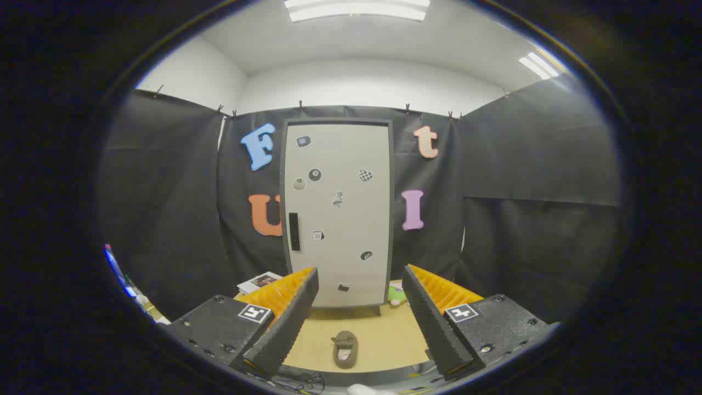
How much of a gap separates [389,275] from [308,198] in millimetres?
438

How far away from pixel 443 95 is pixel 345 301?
6.105ft

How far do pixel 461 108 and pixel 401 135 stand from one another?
773 mm

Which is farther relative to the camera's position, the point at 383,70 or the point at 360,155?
the point at 383,70

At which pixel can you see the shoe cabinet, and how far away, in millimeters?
(337, 214), 572 millimeters

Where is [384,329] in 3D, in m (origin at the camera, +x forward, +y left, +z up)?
(0.560, -0.124, -0.663)

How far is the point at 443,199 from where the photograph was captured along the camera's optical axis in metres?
1.16

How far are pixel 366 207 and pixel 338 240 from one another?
0.526 ft

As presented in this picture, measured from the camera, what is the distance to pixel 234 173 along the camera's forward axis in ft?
3.29

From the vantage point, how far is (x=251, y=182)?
3.363ft

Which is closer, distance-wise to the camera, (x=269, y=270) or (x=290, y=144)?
(x=290, y=144)

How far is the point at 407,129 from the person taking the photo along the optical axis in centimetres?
114.1

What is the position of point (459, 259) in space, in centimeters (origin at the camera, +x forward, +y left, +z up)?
(113.3, -81.4, -54.6)

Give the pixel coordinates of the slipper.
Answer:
[344,349]

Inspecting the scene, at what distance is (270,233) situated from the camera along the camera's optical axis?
102.5cm

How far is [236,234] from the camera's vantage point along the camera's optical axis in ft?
3.25

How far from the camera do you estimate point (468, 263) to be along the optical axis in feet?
3.39

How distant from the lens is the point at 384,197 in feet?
1.93
